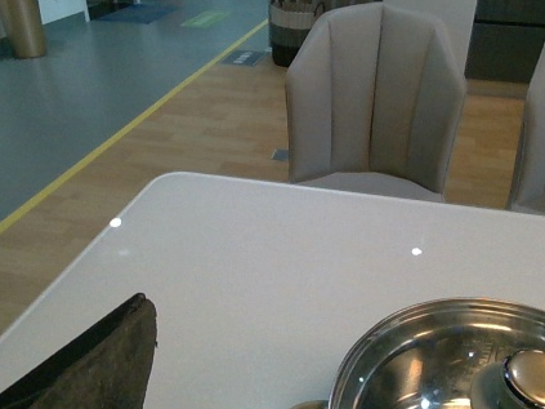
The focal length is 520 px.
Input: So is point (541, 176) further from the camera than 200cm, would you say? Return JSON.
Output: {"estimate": false}
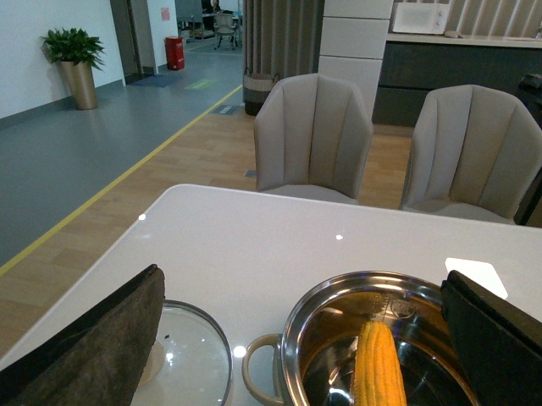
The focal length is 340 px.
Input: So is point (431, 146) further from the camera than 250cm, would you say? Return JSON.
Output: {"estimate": false}
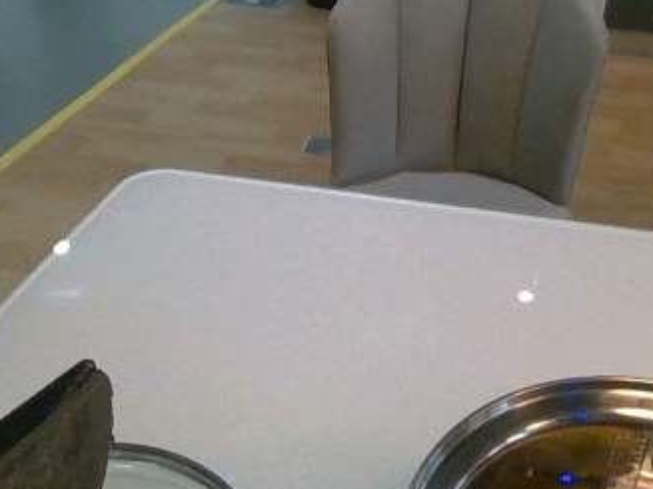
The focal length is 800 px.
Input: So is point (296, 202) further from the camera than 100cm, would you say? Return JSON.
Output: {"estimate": false}
